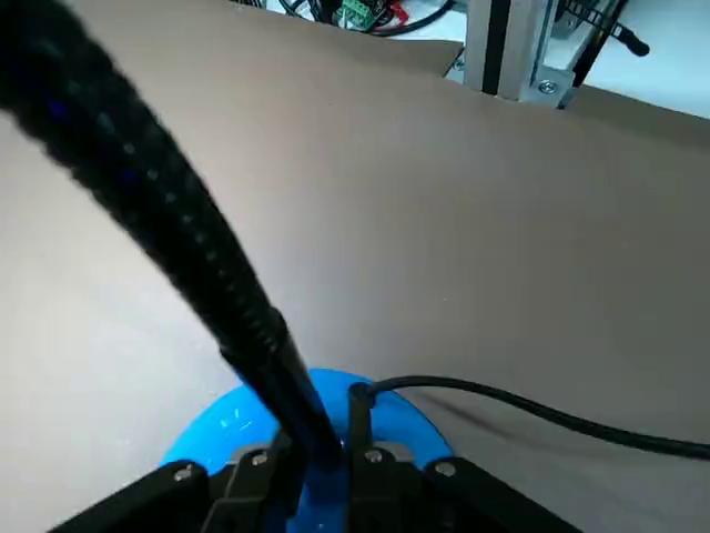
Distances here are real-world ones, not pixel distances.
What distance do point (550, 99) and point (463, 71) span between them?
63 millimetres

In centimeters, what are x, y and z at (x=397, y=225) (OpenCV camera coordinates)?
(2.3, -2.4, 24.4)

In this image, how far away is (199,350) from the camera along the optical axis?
8.76 inches

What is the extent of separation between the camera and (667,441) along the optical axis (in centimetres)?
17.1

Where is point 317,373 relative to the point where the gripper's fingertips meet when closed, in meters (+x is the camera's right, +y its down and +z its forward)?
(-0.009, -0.008, 0.036)

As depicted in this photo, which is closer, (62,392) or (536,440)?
(536,440)

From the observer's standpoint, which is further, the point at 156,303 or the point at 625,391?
the point at 156,303

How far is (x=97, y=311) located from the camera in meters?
0.245

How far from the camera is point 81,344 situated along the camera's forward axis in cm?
23.5

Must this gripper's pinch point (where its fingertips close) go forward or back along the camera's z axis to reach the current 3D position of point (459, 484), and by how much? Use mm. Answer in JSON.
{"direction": "back", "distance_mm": 60}

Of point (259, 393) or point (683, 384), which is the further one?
point (683, 384)

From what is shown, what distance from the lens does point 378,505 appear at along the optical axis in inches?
3.23

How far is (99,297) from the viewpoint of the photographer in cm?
25.0

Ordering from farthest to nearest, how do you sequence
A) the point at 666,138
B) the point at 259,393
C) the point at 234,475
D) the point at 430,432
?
the point at 666,138, the point at 430,432, the point at 234,475, the point at 259,393

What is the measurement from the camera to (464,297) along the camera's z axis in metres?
0.216

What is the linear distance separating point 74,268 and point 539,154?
0.291 meters

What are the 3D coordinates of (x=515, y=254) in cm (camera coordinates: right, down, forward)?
(8.3, -0.7, 22.3)

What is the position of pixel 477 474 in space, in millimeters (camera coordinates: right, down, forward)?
(28, 48, 100)

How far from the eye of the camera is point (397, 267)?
230 millimetres

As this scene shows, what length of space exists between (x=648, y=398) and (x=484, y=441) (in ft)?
0.235

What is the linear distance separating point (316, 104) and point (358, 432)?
0.815 ft

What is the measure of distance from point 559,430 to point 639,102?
0.690ft

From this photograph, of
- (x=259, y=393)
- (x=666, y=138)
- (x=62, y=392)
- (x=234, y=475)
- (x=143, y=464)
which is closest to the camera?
(x=259, y=393)

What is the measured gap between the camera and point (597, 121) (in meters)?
0.261

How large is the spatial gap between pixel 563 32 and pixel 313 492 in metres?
0.343

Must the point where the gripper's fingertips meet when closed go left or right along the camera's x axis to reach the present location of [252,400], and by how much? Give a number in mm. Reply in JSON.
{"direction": "left", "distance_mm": 36}

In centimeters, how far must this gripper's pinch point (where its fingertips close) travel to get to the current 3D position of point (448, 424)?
5.9
